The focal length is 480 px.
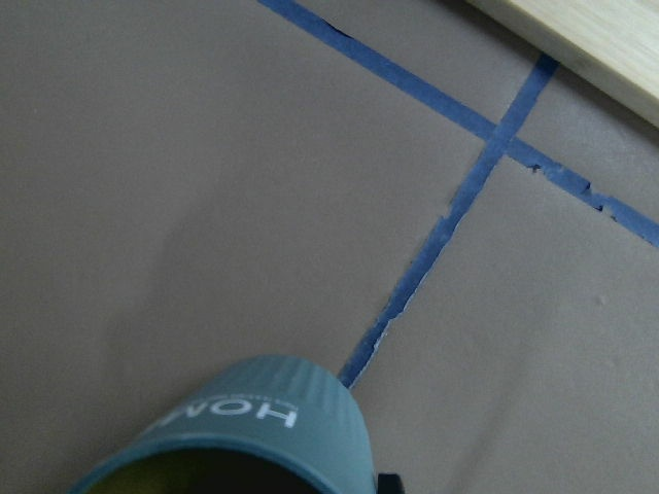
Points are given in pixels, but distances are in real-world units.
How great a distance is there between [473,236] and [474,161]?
3.6cm

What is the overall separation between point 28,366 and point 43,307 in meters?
0.029

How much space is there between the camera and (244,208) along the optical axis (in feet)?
0.748

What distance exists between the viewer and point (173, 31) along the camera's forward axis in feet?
0.769

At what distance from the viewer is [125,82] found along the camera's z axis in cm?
23.3

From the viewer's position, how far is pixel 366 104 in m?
0.231

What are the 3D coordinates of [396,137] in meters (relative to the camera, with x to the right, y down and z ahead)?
(0.032, -0.052, 0.230)

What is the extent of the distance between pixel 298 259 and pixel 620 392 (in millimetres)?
162

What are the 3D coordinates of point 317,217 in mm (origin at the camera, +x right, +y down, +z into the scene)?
(-6, -13, 227)

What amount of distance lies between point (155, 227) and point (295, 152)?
0.076m

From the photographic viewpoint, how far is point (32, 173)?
0.230m

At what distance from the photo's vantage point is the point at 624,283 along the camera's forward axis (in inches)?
8.81

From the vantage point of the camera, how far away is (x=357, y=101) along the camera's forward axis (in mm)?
231

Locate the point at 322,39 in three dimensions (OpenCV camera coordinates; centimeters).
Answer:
(-0.4, -10.1, 23.4)

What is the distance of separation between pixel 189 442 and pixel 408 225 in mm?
139

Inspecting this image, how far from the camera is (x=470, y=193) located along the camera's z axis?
0.227 meters

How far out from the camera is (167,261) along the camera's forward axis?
8.92 inches

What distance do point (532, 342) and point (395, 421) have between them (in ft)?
0.242
